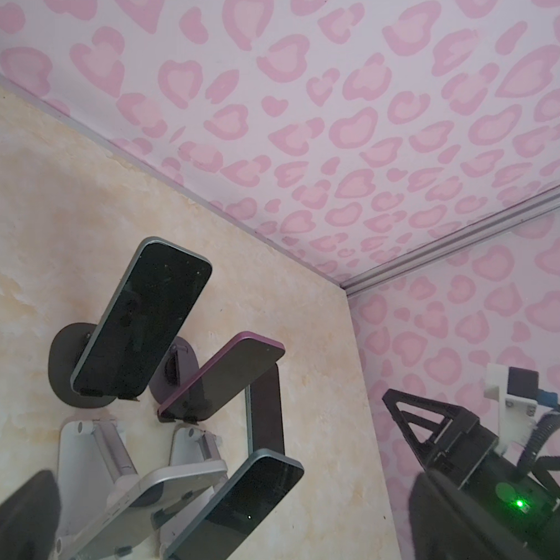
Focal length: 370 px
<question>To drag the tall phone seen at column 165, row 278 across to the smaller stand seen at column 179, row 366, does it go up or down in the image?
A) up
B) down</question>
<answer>B</answer>
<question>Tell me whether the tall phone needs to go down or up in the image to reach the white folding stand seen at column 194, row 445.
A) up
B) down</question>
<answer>B</answer>
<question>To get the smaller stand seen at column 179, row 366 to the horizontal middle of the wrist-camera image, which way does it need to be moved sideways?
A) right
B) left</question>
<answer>A</answer>
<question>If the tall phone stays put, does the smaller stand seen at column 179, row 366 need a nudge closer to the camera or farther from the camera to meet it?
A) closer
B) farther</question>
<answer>A</answer>
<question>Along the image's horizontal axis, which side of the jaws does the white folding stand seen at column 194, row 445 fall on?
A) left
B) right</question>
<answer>A</answer>
